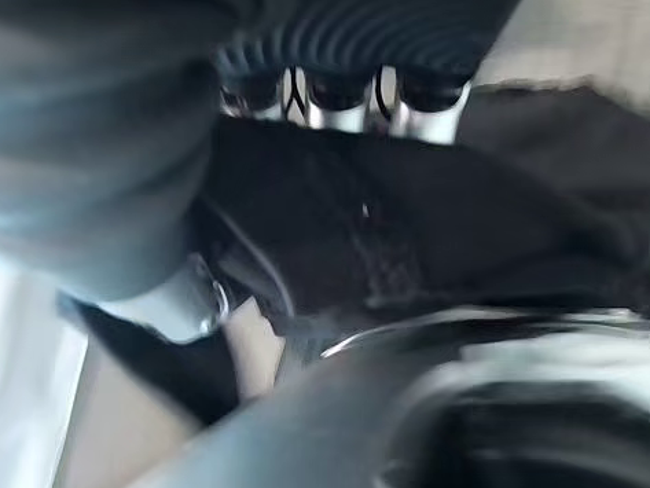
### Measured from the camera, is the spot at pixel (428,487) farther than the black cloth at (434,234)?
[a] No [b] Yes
[a]

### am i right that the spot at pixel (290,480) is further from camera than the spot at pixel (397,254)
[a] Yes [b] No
[b]

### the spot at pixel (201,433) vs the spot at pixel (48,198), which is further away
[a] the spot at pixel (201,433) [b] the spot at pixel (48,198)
[a]

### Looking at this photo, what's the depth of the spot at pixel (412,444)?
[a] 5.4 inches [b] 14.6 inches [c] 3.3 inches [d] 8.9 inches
[c]

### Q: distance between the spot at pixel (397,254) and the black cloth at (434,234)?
0.5 inches

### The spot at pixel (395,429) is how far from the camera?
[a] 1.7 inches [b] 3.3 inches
[b]

